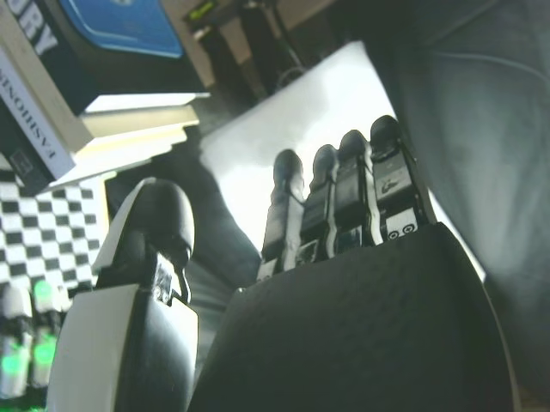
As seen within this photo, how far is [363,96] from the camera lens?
2.465ft

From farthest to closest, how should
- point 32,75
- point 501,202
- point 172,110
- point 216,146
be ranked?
point 216,146, point 501,202, point 172,110, point 32,75

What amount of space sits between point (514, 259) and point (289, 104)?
0.71 meters

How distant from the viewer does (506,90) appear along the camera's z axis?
1.567 ft

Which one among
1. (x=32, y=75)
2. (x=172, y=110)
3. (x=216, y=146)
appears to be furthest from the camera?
(x=216, y=146)

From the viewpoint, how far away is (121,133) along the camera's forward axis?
0.942ft

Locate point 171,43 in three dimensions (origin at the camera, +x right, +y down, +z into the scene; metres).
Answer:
(-0.149, -0.214, 0.342)

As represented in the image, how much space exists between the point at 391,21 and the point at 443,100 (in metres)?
0.22

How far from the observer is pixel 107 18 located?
10.70 inches

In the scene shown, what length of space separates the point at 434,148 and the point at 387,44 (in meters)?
0.28

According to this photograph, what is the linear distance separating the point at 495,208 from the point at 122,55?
745 millimetres

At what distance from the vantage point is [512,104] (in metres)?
0.48

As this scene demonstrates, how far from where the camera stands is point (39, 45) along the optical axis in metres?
0.24

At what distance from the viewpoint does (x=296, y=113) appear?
822mm

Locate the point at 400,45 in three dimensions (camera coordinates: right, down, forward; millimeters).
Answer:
(244, -402, 650)

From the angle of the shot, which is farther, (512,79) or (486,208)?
(486,208)

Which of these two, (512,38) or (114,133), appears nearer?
(114,133)

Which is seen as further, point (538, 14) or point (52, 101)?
point (538, 14)

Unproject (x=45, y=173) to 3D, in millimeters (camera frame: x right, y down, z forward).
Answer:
(-245, -45, 274)

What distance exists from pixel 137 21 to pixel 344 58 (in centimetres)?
54.2

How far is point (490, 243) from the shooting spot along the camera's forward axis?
2.392ft

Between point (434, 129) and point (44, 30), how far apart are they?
726 millimetres

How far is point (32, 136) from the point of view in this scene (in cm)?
26.4
